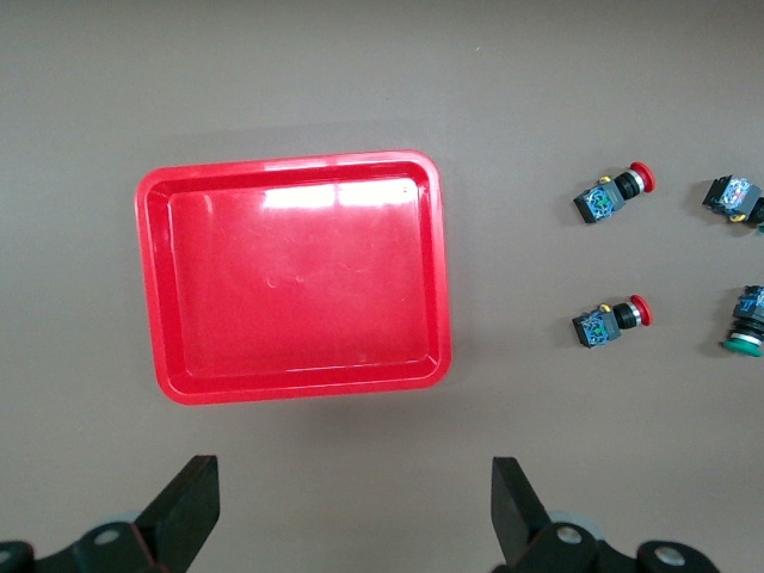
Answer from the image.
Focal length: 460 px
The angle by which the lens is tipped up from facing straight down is 5°.
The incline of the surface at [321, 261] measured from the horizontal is 0°.
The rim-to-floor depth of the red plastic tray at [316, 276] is 33 mm.
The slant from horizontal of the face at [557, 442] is 0°.
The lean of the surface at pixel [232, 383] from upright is 19°.
